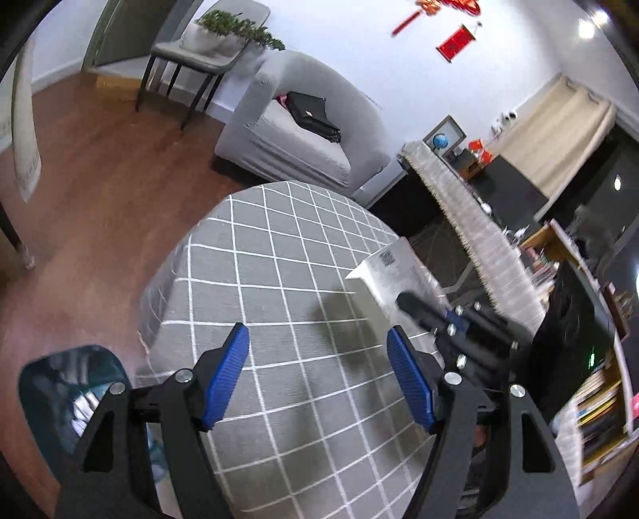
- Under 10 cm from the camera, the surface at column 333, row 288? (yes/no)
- No
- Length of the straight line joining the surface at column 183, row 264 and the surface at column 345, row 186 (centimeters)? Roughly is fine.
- 105 cm
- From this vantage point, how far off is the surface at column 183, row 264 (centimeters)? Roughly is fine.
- 16 cm
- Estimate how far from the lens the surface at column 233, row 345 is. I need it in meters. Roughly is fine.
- 0.10 m
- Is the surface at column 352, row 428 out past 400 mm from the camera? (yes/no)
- No
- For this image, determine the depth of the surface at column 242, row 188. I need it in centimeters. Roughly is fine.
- 109 cm
